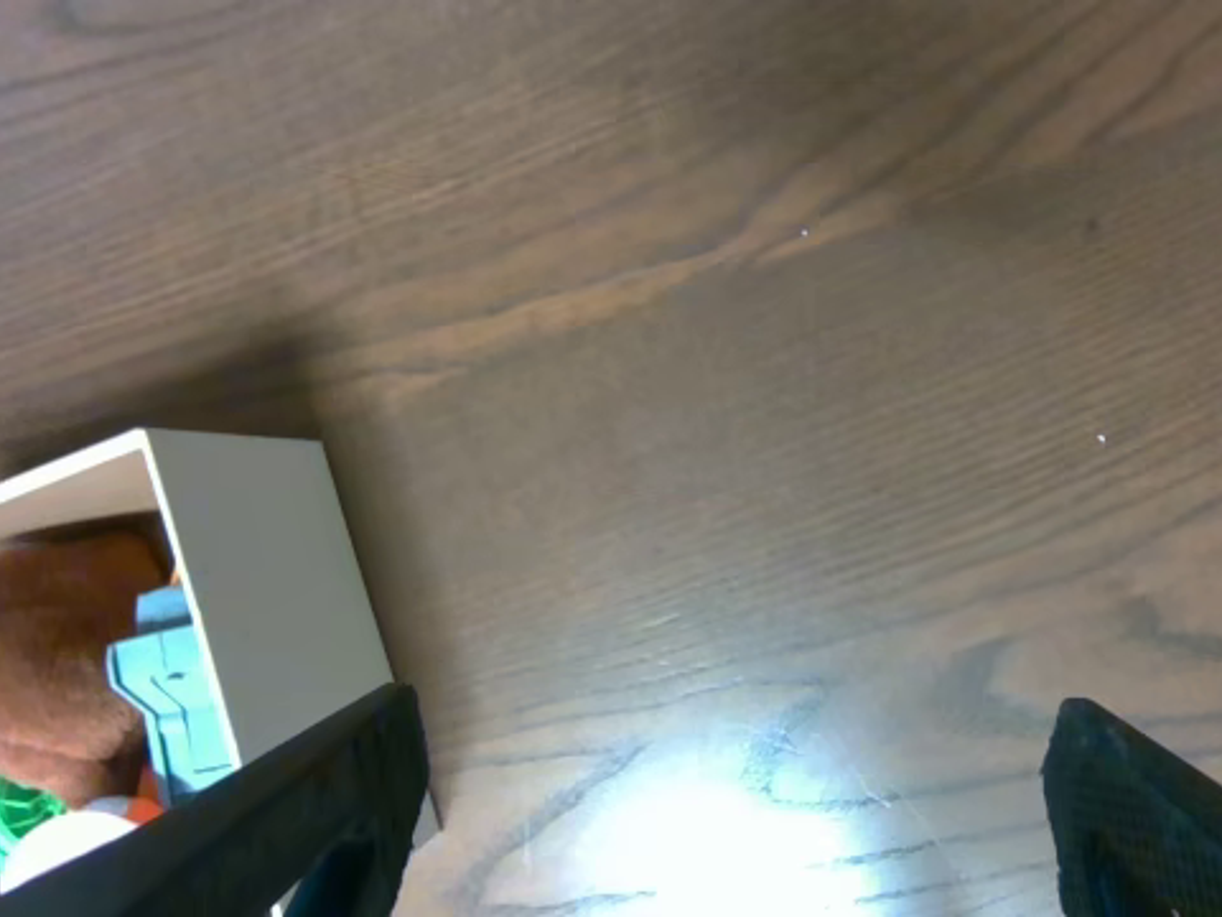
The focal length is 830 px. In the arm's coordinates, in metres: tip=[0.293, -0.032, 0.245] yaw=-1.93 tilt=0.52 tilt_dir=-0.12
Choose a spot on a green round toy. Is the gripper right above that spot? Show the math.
Green round toy: at (1, 811)
Where the gripper would land: (816, 582)
Error right in the picture ≈ -0.330 m
Error up in the picture ≈ -0.094 m
Picture right, in the arm's axes = (cos(yaw), sin(yaw)) = (cos(-1.93), sin(-1.93)) = (-0.352, -0.936)
Picture up, in the arm's axes = (-sin(yaw), cos(yaw)) = (0.936, -0.352)
Move = error right × picture right + error up × picture up = -0.330 × (-0.352, -0.936) + (-0.094) × (0.936, -0.352) = (0.028, 0.342) m
New position = tip + move = (0.293, -0.032) + (0.028, 0.342) = (0.321, 0.310) m
Length of the move = √(0.028² + 0.342²) = 0.343 m
Lined up (within 0.02 m)? 0.343 ≥ 0.02, so no
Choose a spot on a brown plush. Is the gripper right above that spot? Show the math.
Brown plush: at (29, 717)
Where the gripper would land: (816, 582)
Error right in the picture ≈ -0.289 m
Error up in the picture ≈ -0.049 m
Picture right, in the arm's axes = (cos(yaw), sin(yaw)) = (cos(-1.93), sin(-1.93)) = (-0.352, -0.936)
Picture up, in the arm's axes = (-sin(yaw), cos(yaw)) = (0.936, -0.352)
Move = error right × picture right + error up × picture up = -0.289 × (-0.352, -0.936) + (-0.049) × (0.936, -0.352) = (0.056, 0.288) m
New position = tip + move = (0.293, -0.032) + (0.056, 0.288) = (0.349, 0.256) m
Length of the move = √(0.056² + 0.288²) = 0.293 m
Lined up (within 0.02 m)? 0.293 ≥ 0.02, so no
